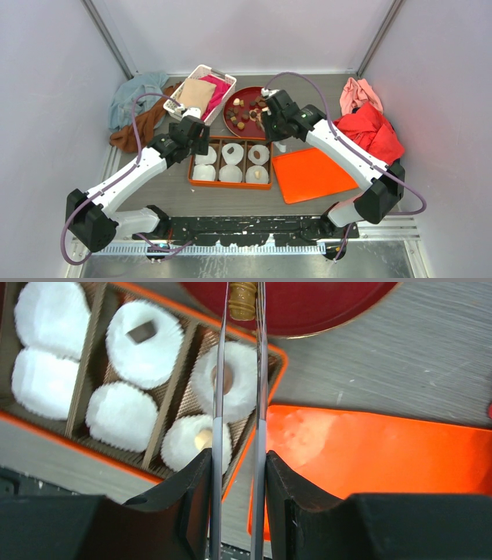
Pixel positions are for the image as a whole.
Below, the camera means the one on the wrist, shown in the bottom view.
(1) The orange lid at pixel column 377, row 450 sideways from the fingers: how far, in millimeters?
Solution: Roughly 179 mm to the right.
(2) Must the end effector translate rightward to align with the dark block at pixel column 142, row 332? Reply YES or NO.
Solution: NO
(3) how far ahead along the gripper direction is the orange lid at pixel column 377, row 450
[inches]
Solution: 4.0 in.
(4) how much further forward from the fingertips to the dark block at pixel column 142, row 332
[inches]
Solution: Around 7.1 in forward.
